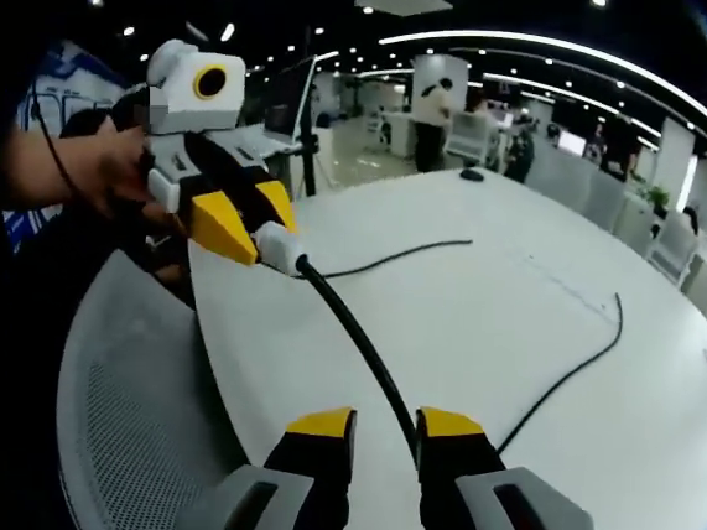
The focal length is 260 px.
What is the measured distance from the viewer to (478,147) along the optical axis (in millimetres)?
2382

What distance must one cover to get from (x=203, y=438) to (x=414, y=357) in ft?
0.858

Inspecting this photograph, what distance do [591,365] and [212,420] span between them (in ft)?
1.693

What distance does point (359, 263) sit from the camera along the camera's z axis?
447mm

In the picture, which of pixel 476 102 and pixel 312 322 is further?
pixel 476 102

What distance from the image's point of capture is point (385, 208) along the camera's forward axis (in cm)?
63.2

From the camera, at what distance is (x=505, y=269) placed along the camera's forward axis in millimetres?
438

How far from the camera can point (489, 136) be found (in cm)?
231.5

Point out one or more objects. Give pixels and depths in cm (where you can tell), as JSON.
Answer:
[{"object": "gland", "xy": [280, 245], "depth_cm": 12.6}, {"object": "cable", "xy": [352, 327]}]

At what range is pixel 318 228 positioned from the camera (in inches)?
21.60

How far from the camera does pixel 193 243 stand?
20.41 inches

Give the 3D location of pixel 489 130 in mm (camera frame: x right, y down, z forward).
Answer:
(1413, -1476, 2266)

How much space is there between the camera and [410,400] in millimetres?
248

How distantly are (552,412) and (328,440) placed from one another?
0.305 m

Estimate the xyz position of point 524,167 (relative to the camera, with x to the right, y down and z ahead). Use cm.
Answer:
(157.0, -95.1, 195.7)

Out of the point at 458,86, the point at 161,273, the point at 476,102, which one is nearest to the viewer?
the point at 161,273

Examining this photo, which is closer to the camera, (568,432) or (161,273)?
(568,432)

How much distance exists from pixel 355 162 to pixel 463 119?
6.124 feet
